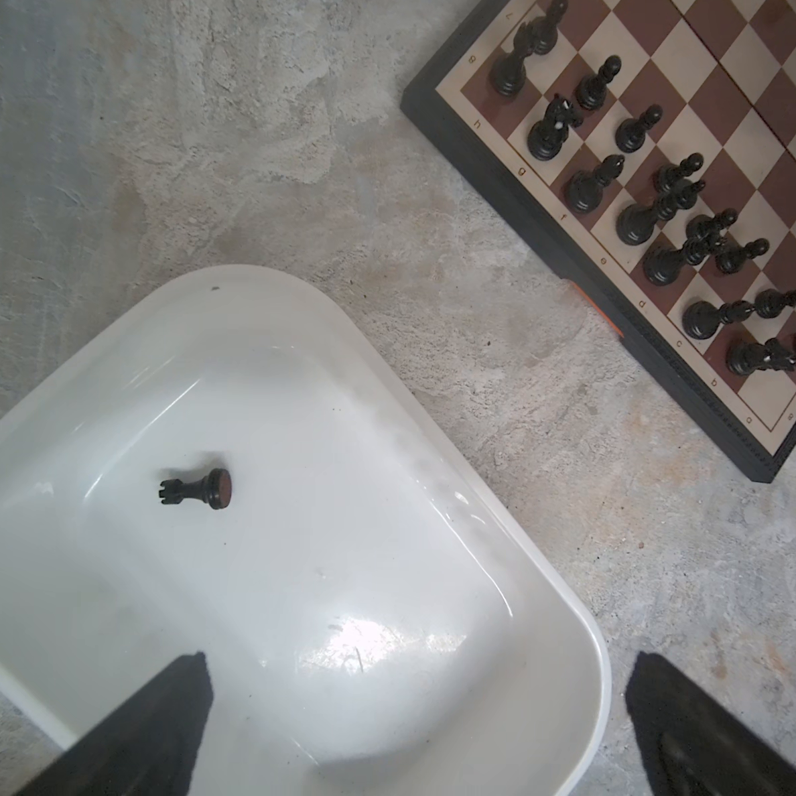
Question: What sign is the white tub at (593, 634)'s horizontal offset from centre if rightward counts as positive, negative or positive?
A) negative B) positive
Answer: B

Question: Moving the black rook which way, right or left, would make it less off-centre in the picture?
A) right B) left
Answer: A

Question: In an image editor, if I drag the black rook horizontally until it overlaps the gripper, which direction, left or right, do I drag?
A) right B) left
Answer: A

